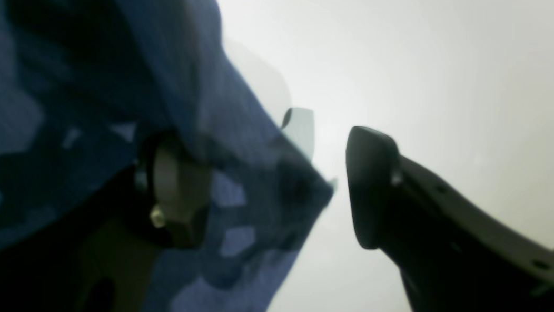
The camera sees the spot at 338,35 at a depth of 13.3 centimetres.
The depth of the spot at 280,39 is 12.4 centimetres.
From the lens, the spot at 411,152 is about 18.0 centimetres away.
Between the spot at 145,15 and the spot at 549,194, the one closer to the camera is the spot at 145,15.
